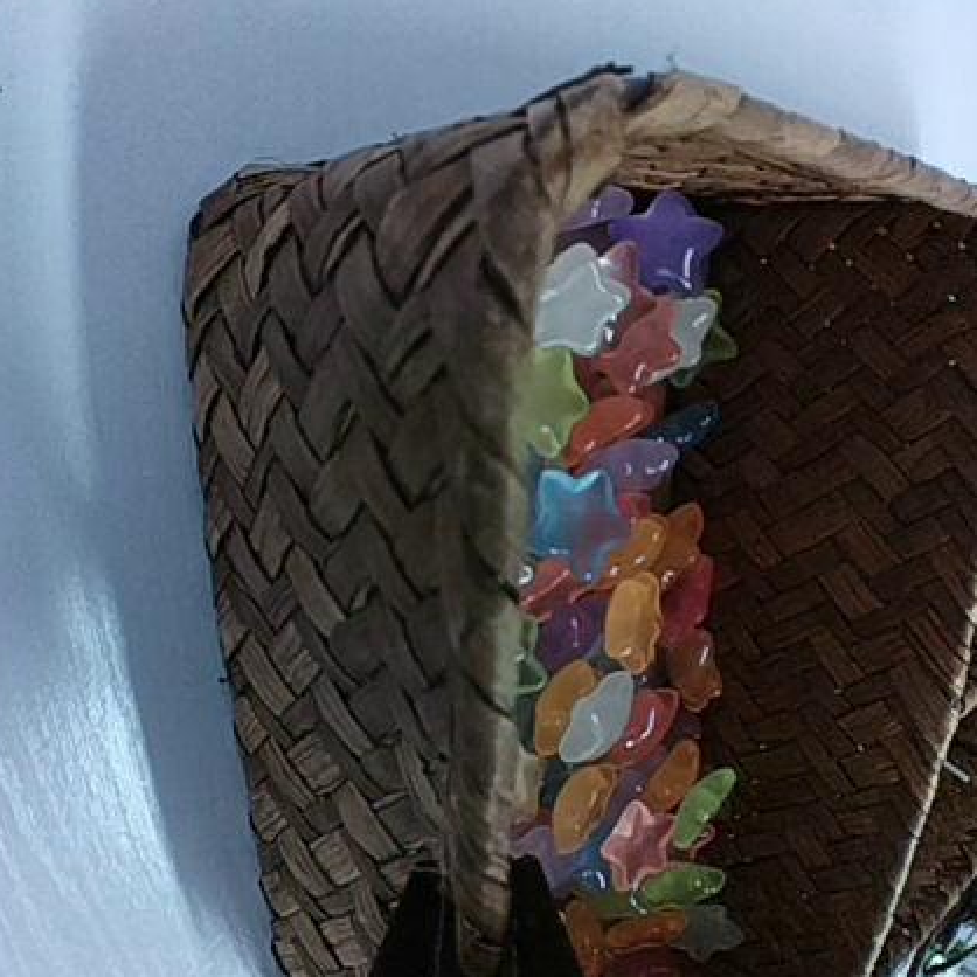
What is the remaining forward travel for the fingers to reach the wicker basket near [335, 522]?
Around 16 millimetres

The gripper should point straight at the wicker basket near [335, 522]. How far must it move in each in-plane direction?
15 millimetres left, 46 millimetres up

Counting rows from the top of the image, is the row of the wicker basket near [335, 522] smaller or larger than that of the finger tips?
Smaller

